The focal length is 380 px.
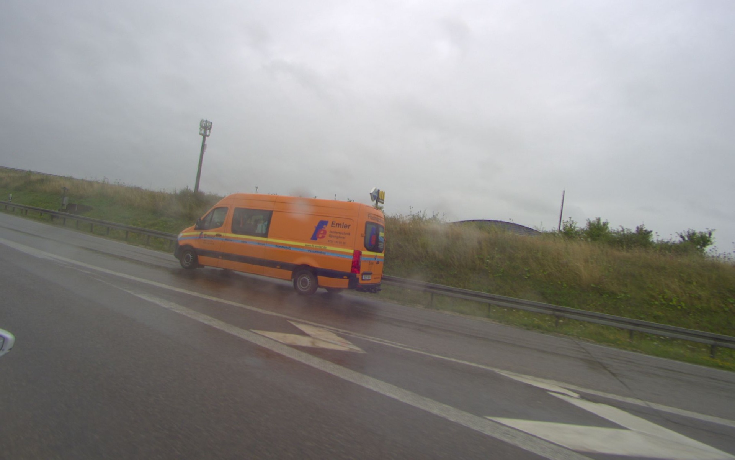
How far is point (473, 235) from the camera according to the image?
18.9 metres

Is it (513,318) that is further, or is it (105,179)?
(105,179)

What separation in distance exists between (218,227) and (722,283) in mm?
19204

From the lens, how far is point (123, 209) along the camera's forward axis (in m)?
29.3

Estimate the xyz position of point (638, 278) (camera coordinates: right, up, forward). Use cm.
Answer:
(1117, -154, 1567)

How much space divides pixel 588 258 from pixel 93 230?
27.6 metres

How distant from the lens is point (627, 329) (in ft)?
43.5

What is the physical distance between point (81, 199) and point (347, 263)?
3553 cm

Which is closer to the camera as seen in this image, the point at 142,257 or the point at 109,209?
the point at 142,257

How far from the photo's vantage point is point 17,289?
5.90 m

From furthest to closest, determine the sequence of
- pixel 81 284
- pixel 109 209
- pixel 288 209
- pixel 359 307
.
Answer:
pixel 109 209 → pixel 288 209 → pixel 359 307 → pixel 81 284

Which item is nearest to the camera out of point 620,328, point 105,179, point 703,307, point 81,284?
point 81,284

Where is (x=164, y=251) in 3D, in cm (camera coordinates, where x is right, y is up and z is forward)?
(-939, -49, 1729)

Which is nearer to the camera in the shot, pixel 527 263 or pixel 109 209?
pixel 527 263

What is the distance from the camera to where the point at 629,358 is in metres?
8.00

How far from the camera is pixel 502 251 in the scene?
17700 millimetres

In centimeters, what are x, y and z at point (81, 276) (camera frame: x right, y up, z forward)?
(-574, -69, 753)

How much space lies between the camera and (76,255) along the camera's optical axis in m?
10.6

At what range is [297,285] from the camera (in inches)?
402

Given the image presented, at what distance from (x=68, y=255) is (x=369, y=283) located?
8562mm

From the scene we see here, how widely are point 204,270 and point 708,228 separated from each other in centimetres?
3084

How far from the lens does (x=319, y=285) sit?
397 inches

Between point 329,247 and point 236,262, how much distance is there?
309 cm
